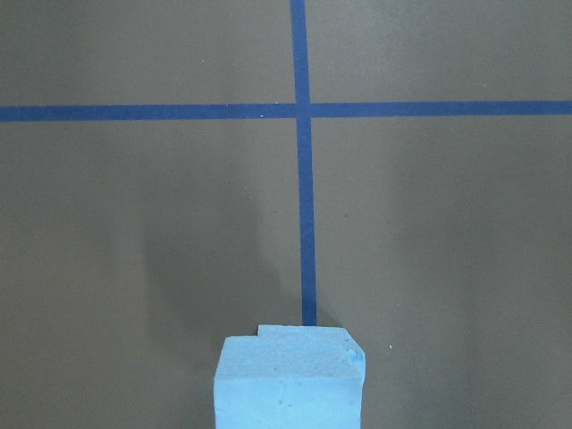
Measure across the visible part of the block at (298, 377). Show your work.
Actual size ≈ 6.4 cm
Endpoints: (214, 377), (364, 377)
Size in the image = 364 − 214 = 150 px
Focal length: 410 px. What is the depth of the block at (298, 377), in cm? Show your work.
Depth = focal length × actual size ÷ size in the image = 410 × 6.4 ÷ 150 = 17.5 cm
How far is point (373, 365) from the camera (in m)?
0.290
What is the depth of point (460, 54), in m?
0.297
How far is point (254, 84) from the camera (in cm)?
28.3
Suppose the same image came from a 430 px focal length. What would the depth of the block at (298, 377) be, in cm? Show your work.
Depth = focal length × actual size ÷ size in the image = 430 × 6.4 ÷ 150 = 18.3 cm
